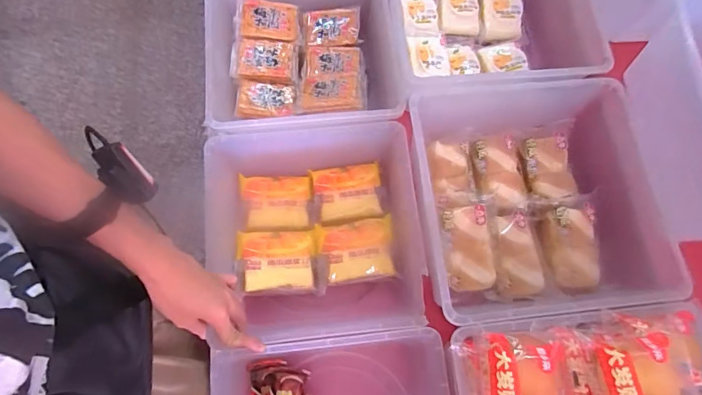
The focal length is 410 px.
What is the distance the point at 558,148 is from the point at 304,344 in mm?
468

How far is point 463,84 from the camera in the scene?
55.2 cm

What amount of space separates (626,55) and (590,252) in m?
0.291

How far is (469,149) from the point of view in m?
0.633

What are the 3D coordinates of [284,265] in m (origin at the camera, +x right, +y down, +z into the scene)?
(-0.105, 0.108, 0.650)

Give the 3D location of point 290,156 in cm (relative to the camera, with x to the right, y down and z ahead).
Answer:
(-10.1, -6.8, 69.5)

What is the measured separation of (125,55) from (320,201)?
1.280 metres

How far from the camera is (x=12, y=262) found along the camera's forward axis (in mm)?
344

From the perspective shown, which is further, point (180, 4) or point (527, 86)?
point (180, 4)

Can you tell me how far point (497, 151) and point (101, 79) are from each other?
4.893 ft

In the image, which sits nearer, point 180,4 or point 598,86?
point 598,86

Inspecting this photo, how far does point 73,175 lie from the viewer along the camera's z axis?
1.271ft

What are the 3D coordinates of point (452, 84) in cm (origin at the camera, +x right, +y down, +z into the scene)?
(13.6, -15.1, 55.0)

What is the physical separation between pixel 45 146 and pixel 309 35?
0.497m

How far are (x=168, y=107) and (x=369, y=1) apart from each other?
1028 mm

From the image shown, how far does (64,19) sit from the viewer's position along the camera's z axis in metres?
1.590

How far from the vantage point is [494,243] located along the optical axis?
0.580m

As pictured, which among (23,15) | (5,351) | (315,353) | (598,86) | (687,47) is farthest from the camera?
(23,15)

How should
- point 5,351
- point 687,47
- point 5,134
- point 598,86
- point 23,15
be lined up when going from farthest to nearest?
1. point 23,15
2. point 598,86
3. point 687,47
4. point 5,134
5. point 5,351

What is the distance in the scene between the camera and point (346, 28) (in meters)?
0.748

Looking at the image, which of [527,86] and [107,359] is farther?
[527,86]

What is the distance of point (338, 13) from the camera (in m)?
0.751

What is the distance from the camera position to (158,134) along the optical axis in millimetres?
1475
